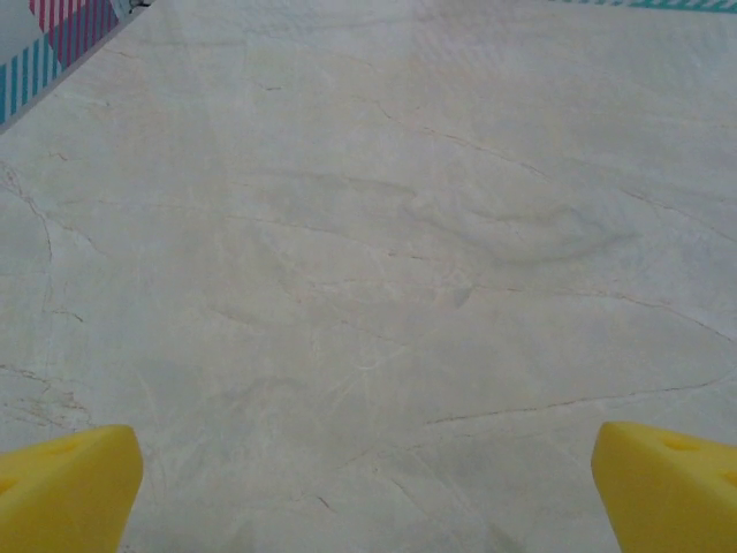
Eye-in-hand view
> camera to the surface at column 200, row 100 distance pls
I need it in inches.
roughly 10.4 in
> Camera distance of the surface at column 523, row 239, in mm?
roughly 194 mm
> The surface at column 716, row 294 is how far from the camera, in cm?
roughly 17.5 cm
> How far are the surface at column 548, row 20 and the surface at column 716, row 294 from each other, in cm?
roughly 23.8 cm
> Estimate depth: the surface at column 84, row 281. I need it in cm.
roughly 18.5 cm
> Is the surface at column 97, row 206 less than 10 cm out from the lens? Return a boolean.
false
